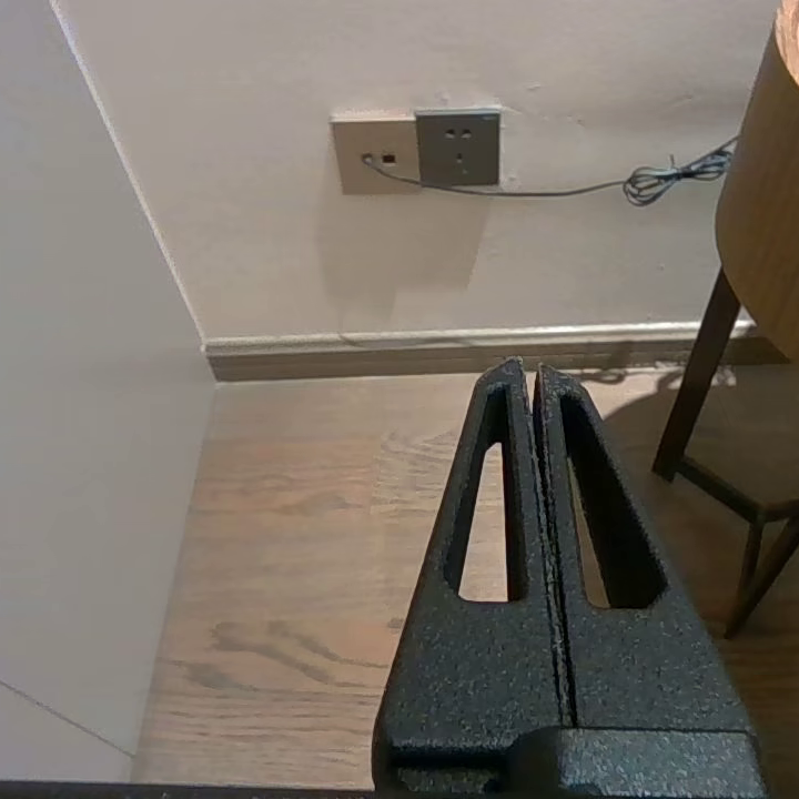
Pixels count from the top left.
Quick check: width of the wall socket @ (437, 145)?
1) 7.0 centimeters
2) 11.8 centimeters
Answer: 1) 7.0 centimeters
